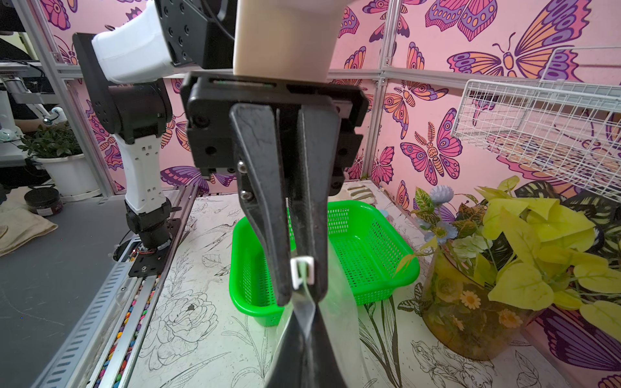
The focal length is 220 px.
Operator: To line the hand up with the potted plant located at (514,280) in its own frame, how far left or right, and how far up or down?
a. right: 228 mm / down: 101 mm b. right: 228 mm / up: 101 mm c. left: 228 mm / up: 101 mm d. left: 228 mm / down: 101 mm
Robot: a.
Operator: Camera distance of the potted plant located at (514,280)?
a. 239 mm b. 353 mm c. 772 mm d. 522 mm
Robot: a.
